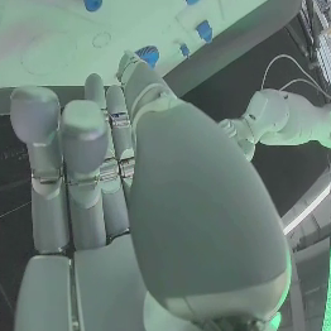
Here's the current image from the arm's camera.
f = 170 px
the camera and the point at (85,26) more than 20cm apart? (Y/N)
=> N
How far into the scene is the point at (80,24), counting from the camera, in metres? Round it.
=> 0.13m
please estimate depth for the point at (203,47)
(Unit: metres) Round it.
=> 0.37m
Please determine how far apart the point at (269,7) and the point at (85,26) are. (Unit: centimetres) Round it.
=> 44cm
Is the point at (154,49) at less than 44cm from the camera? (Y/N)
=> Y
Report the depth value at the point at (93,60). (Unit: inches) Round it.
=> 8in
